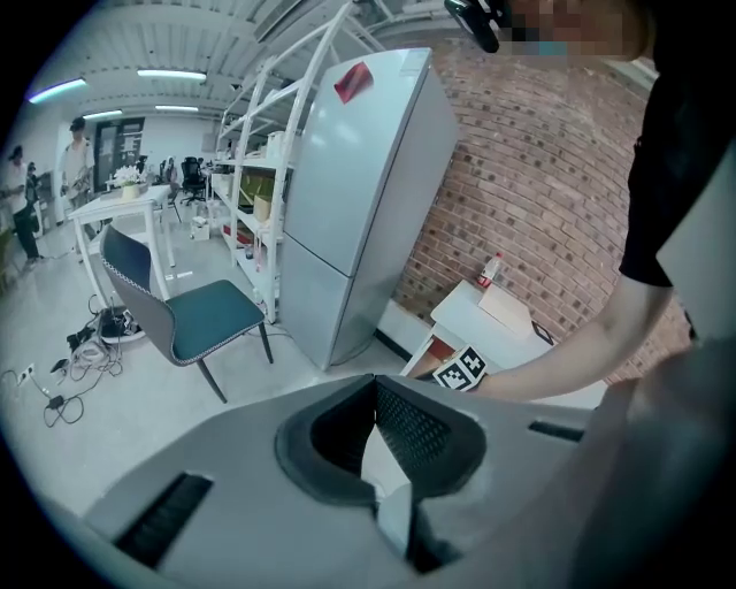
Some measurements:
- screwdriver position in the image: screwdriver not visible
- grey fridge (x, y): (357, 194)
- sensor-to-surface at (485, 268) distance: 32.3 inches
